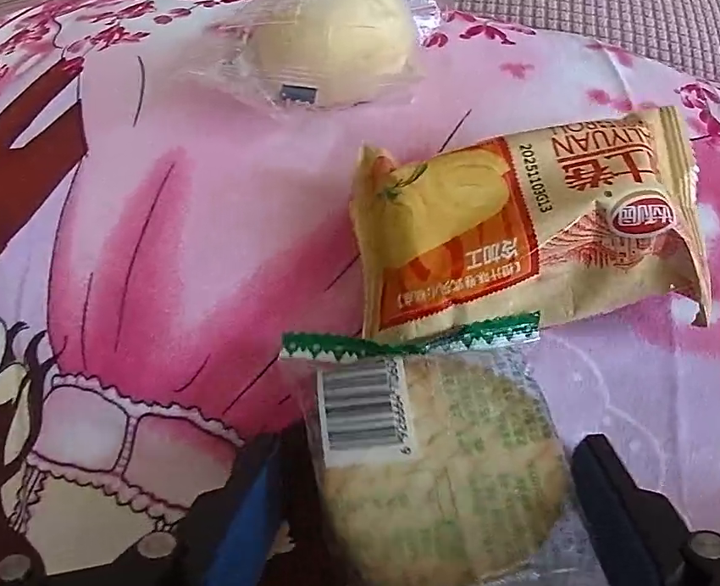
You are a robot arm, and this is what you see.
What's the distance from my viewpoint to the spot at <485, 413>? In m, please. Looks like 0.101 m.
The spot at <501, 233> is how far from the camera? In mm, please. Maybe 112 mm.
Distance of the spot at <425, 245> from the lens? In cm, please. 11.6 cm from the camera.
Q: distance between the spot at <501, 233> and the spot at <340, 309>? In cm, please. About 4.9 cm, straight-line.
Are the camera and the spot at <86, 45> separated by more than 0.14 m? yep
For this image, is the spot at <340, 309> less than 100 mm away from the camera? nope
